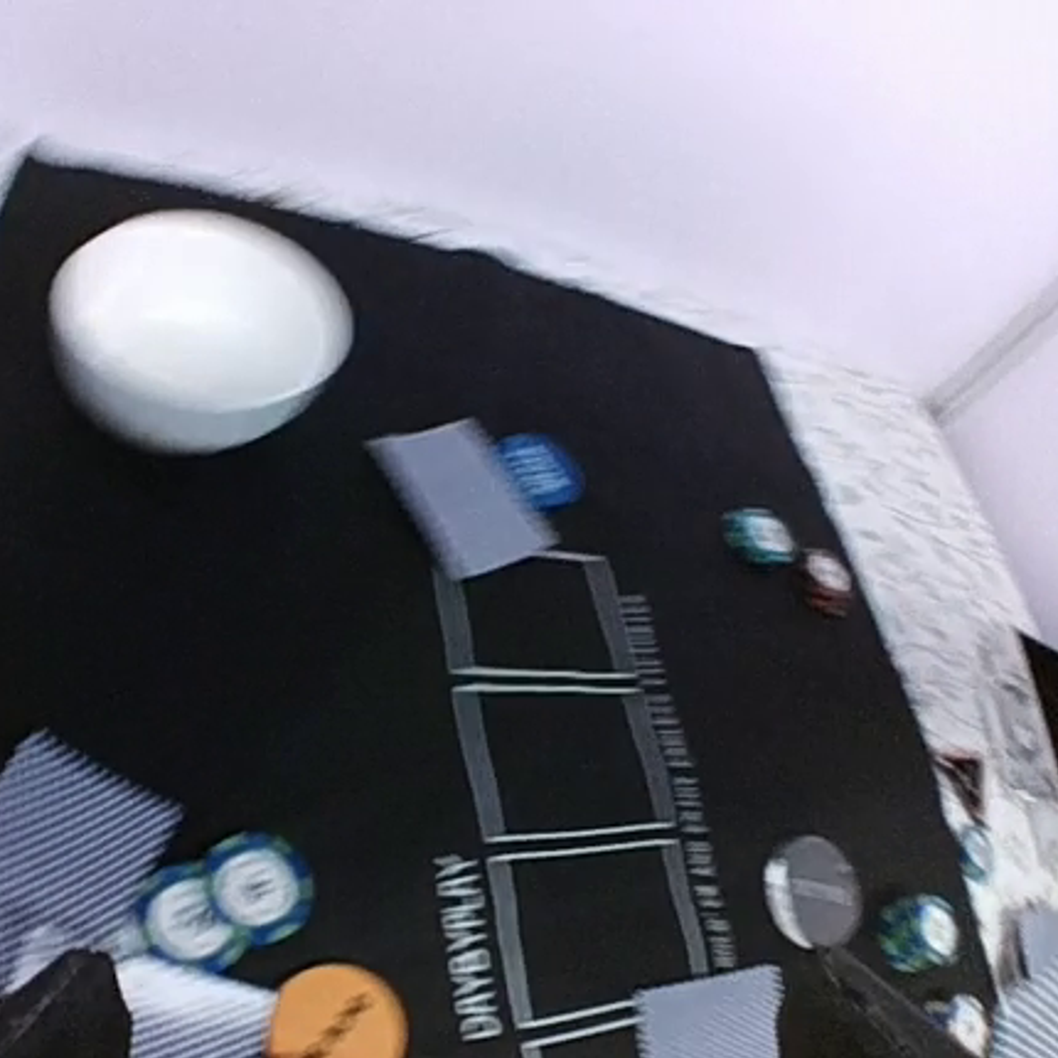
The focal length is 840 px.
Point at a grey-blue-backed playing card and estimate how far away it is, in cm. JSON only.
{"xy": [449, 478], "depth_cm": 41.6}
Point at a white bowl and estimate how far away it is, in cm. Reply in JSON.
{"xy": [202, 330], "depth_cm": 36.0}
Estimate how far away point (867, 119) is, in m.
0.534
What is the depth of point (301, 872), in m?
0.284
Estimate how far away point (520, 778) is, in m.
0.348
